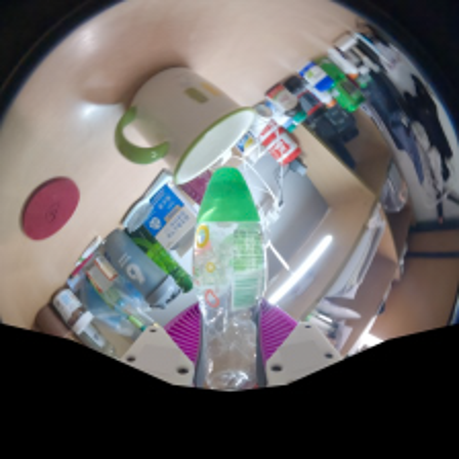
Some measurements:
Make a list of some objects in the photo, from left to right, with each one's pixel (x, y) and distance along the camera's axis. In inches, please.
clear plastic bag: [91, 298], 14.8 in
clear plastic bag: [117, 291], 13.9 in
green bottle: [150, 246], 18.2 in
gray bottle: [156, 287], 14.4 in
blue and white box: [171, 220], 16.7 in
white mug with green handle: [189, 123], 4.1 in
red and white container: [273, 138], 20.7 in

